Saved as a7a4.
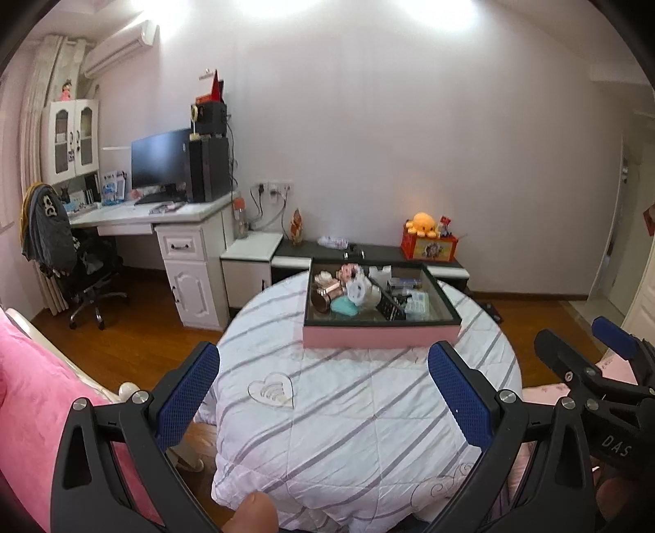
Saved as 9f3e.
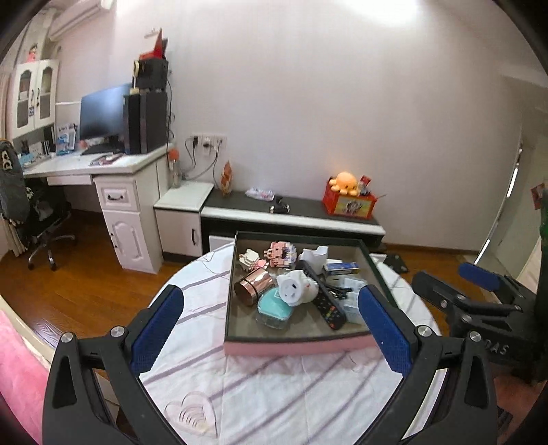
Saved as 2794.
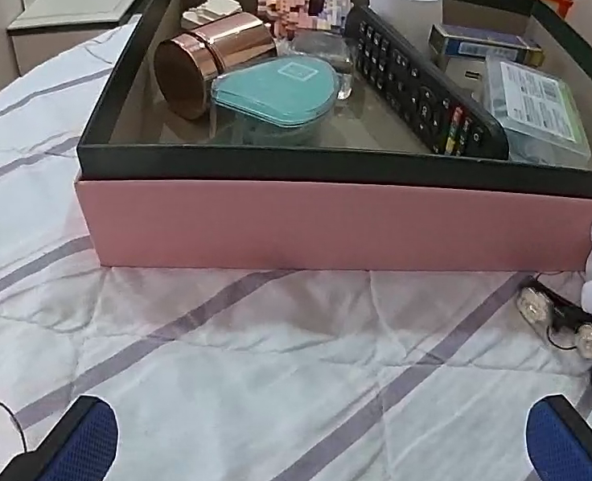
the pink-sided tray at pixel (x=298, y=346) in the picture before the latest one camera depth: 24.8 cm
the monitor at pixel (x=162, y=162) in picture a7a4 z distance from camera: 133.3 cm
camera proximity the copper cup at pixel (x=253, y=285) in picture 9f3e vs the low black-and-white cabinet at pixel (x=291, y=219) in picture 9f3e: the copper cup
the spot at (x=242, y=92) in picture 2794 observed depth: 21.5 cm
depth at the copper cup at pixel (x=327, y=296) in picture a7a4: 48.6 cm
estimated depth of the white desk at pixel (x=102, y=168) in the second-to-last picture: 81.2 cm
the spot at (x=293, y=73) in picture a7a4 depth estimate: 119.8 cm
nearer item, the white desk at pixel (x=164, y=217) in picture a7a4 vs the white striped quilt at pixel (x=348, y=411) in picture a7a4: the white striped quilt
